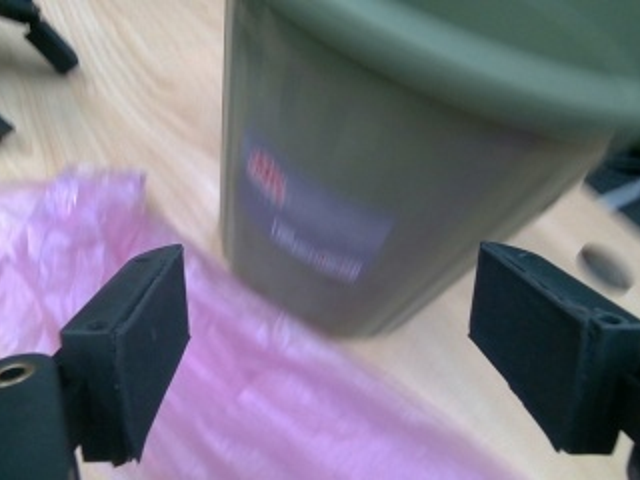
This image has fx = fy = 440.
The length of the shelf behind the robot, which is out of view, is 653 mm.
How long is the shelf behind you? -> 653 mm
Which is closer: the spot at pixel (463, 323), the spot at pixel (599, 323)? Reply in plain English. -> Out of the spot at pixel (463, 323) and the spot at pixel (599, 323), closest to the camera is the spot at pixel (599, 323).
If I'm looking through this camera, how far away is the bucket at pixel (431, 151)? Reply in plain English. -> The camera is separated from the bucket at pixel (431, 151) by 5.9 inches.
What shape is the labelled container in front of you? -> It is a tapered tub shape, wider at the rimmed top than at the base.
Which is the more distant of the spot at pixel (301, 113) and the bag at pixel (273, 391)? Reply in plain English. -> Comparing how far the spot at pixel (301, 113) and the bag at pixel (273, 391) are from the camera, the farther is the bag at pixel (273, 391).
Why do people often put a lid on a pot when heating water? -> A lid traps heat and steam, so the water boils sooner.
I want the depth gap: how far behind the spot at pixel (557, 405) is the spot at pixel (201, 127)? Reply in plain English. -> From the viewpoint, the spot at pixel (201, 127) is farther than the spot at pixel (557, 405) by approximately 11.3 inches.
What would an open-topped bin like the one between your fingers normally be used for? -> It is normally used for holding rubbish or other loose items.
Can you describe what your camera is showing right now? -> I see a greenish bin with a label standing on a light wooden surface, beside a crinkled pink plastic sheet or bag, with my two dark gripper fingers in front.
